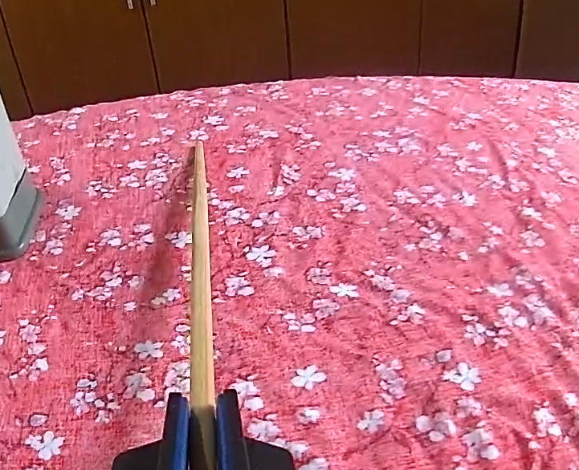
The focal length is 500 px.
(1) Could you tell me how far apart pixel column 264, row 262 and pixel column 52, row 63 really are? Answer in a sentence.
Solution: From pixel column 264, row 262 to pixel column 52, row 63 it is 49.8 in.
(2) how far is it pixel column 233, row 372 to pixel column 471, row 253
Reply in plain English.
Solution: Straight-line distance, pixel column 233, row 372 to pixel column 471, row 253: 4.7 in.
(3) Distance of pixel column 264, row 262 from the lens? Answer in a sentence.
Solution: The depth of pixel column 264, row 262 is 8.2 in.
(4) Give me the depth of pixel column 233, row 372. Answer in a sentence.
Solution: From the lens, pixel column 233, row 372 is about 6.5 in away.
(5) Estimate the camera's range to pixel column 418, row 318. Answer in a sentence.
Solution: Pixel column 418, row 318 sits 7.2 in from the camera.
